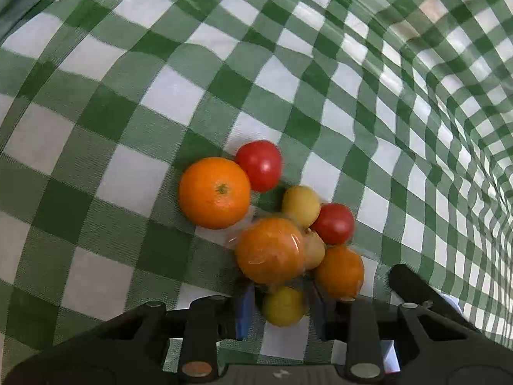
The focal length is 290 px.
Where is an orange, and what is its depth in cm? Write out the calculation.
Pixel: (214, 187)
Edges: (214, 157), (214, 228)
Apparent size = 228 − 157 = 71 px
Real size ≈ 3.6 cm
Depth = focal length × real size / apparent size = 290 × 3.6 / 71 = 14.7 cm
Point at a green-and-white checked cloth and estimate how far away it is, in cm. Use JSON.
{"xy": [430, 93], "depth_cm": 35.3}
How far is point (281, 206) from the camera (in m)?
0.186
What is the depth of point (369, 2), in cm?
27.8
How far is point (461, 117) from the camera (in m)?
0.405
